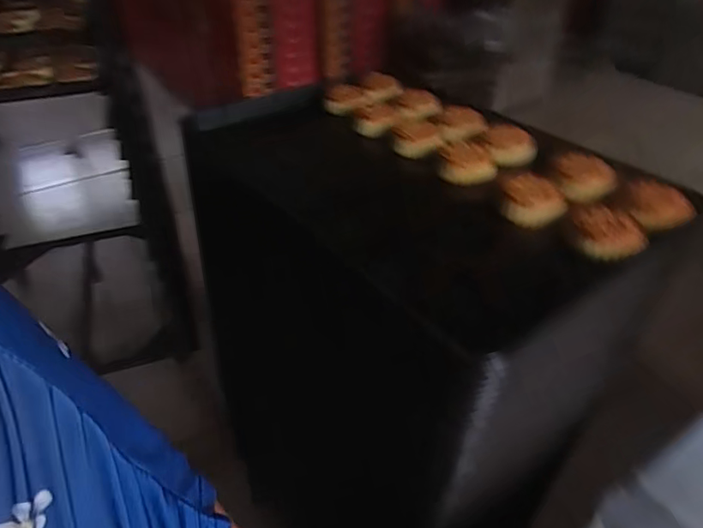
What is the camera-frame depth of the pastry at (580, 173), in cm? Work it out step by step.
Edge pixels: (552, 175), (617, 175)
Real size across the line of sight: about 7.9 cm
Size in pixels = 617 - 552 = 65 px
Focal length: about 490 px
Depth = focal length * real size / size in pixels = 490 * 7.9 / 65 = 59.6 cm
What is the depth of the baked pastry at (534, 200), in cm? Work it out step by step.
Edge pixels: (500, 204), (567, 204)
Real size across the line of sight: about 7.7 cm
Size in pixels = 567 - 500 = 67 px
Depth = focal length * real size / size in pixels = 490 * 7.7 / 67 = 56.3 cm
